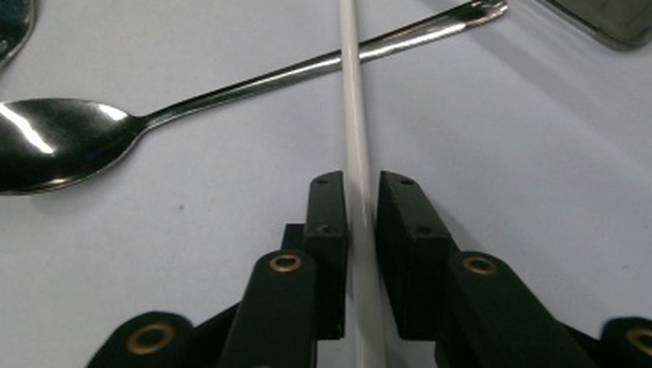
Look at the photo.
The distance from the camera to the spot at (429, 155) is 12 cm.
Relative to the camera, the spot at (148, 46) sits at a depth of 14 cm.
The distance from the camera to the spot at (224, 194) is 12 cm.
The range from the camera to the spot at (261, 113) is 12 cm.
The spot at (64, 162) and the spot at (224, 194) sit about 5 cm from each other.
Of the spot at (145, 46) and the spot at (64, 162), the one nearer the lens is the spot at (64, 162).
The distance from the camera to the spot at (148, 108) is 13 cm.
